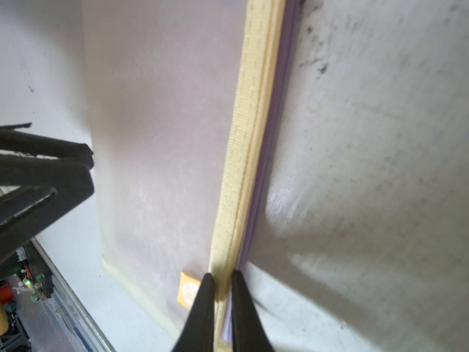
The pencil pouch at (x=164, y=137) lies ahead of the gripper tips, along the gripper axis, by 43 mm.
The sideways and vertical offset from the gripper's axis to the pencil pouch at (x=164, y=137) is 31 mm to the left and 56 mm up.
